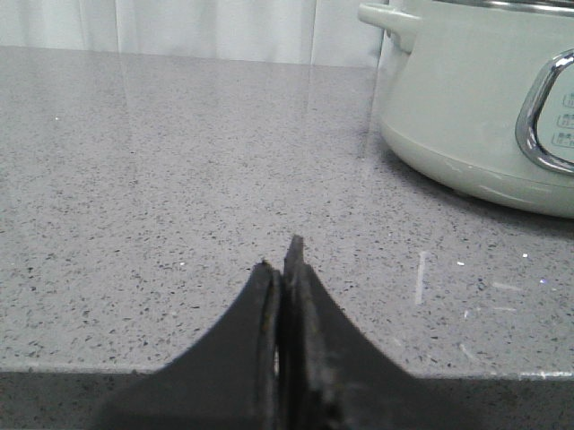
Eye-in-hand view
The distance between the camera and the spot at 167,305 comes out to 21.2cm.
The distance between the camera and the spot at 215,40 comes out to 73.4cm.
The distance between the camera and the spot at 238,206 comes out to 30.1cm.
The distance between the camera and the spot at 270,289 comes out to 10.9cm.
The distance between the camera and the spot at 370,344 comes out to 7.9cm.
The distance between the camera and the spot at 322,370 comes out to 6.9cm.
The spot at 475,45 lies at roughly 27.6cm from the camera.
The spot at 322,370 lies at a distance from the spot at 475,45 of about 26.4cm.
